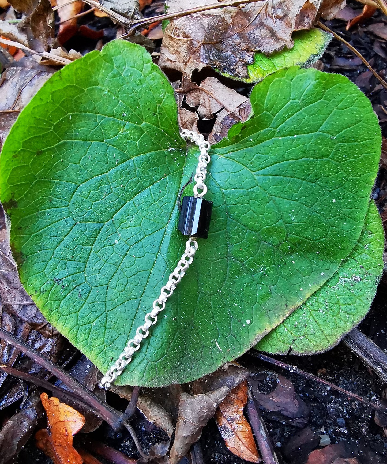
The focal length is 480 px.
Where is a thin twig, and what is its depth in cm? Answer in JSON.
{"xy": [314, 378], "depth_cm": 16.3}
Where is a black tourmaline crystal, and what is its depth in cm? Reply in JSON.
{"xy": [195, 217], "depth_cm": 14.4}
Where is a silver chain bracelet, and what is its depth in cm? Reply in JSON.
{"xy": [188, 227], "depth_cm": 14.5}
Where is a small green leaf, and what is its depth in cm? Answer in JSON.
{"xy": [334, 299], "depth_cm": 16.1}
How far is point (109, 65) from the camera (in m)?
0.14
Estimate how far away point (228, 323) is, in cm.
15.6
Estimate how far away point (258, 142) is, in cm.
15.2
